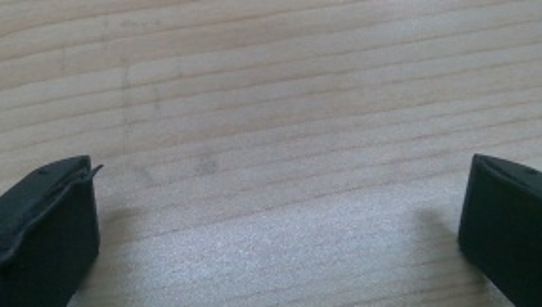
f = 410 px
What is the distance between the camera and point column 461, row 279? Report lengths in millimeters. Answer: approximately 105 millimeters
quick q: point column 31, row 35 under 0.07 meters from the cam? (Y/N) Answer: N
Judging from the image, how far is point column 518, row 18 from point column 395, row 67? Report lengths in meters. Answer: approximately 0.048 meters
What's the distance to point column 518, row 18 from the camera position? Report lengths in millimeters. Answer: approximately 142 millimeters
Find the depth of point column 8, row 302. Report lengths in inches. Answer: approximately 2.3 inches
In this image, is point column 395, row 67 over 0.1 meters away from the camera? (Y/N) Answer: Y
